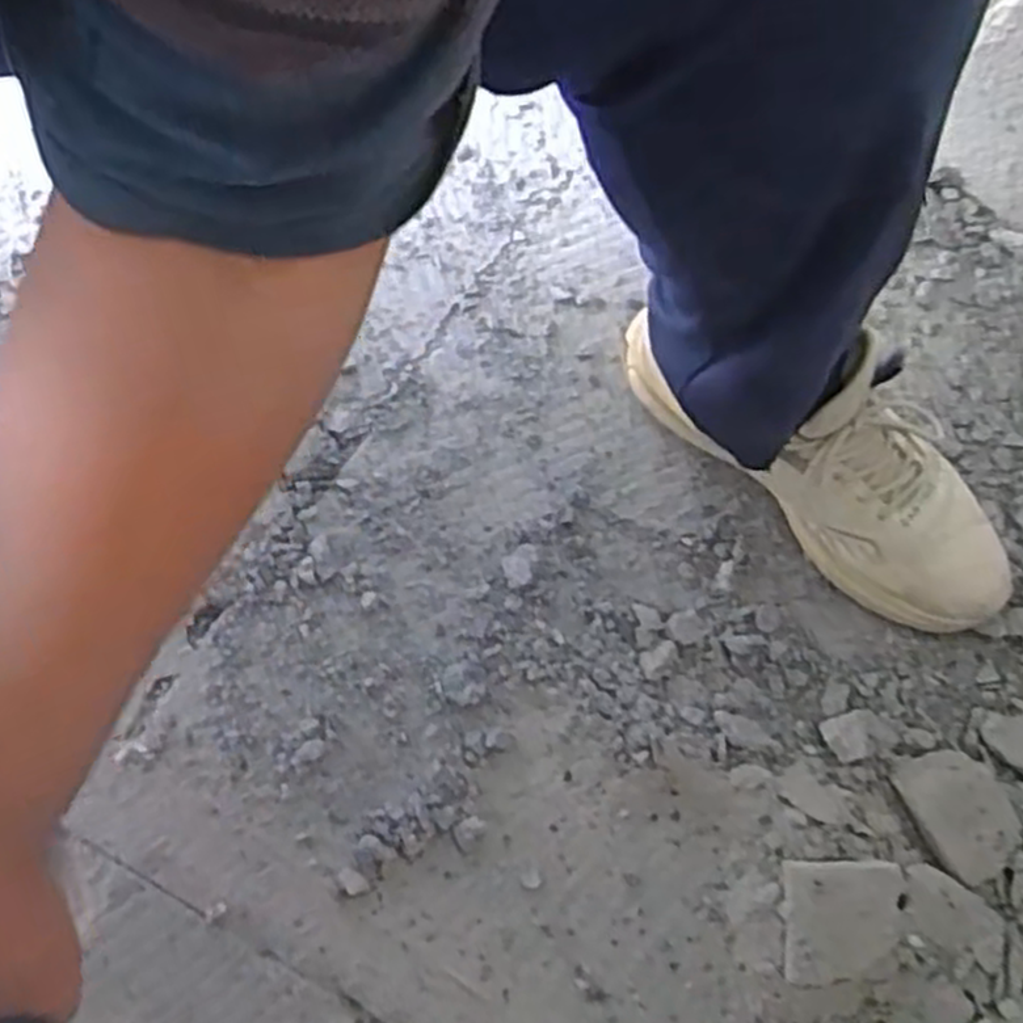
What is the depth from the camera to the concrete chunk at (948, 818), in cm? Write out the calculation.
Opposite edges: (926, 754), (997, 877)
Actual size parallel to the image plane ≈ 8.4 cm
Size in pixels = sqrt((997 - 926)^2 + (877 - 754)^2) = 142 px
Focal length ≈ 1000 px
Depth = focal length * actual size / size in pixels = 1000 * 8.4 / 142 = 59.2 cm
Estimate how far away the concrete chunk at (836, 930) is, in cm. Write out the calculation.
Opposite edges: (832, 860), (832, 984)
Actual size parallel to the image plane ≈ 6.9 cm
Size in pixels = 984 - 860 = 124 px
Depth = focal length * actual size / size in pixels = 1000 * 6.9 / 124 = 55.6 cm
